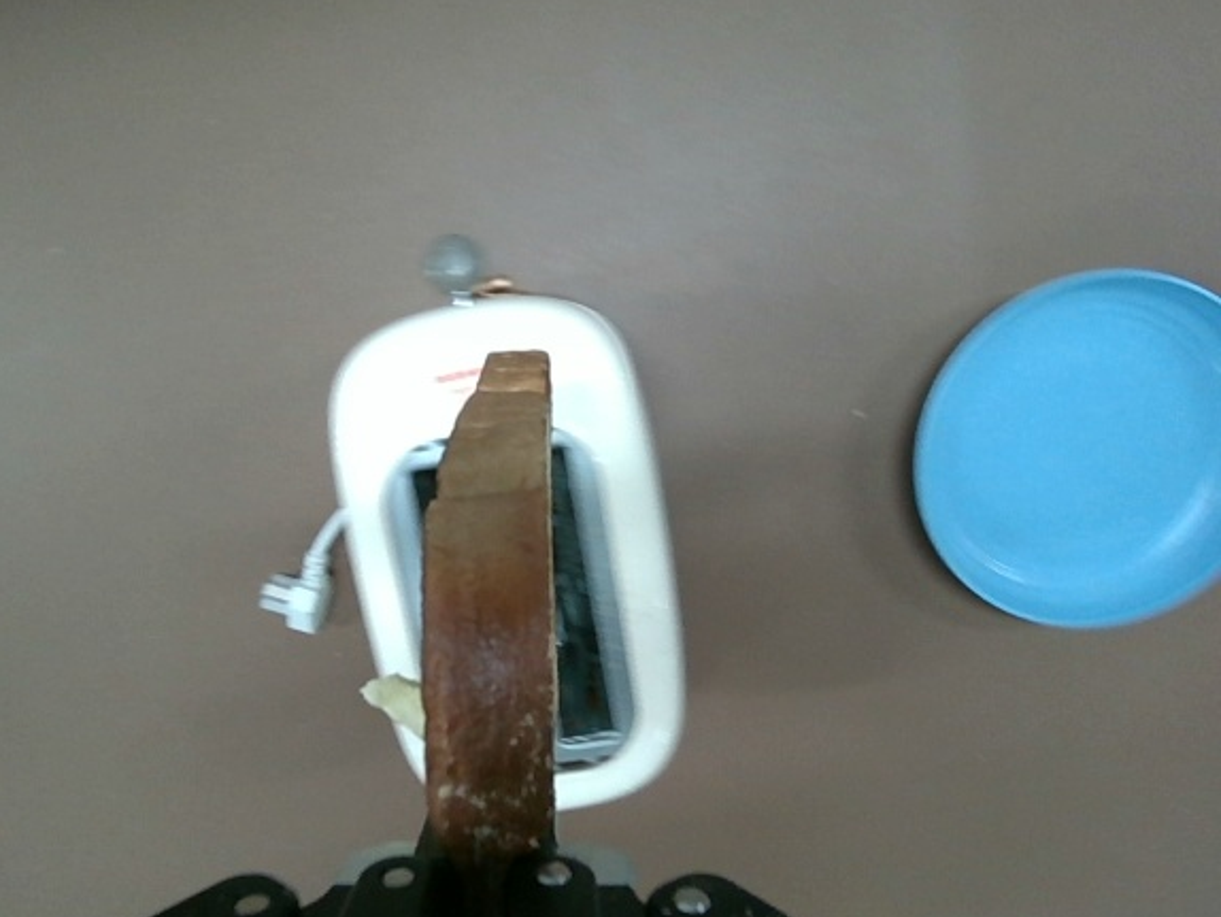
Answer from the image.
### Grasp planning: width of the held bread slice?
20mm or so.

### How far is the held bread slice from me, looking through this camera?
Roughly 122mm from the viewpoint.

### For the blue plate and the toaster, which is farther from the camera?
The blue plate, by depth.

